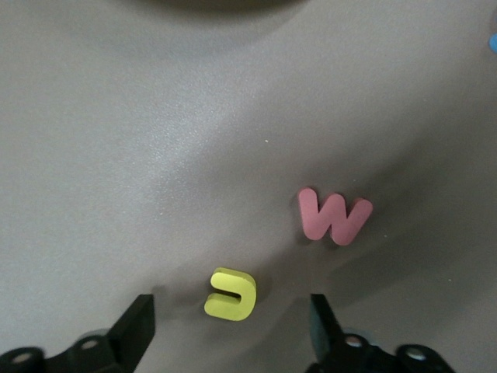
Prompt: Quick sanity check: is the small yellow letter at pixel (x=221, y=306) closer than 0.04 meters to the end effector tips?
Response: yes

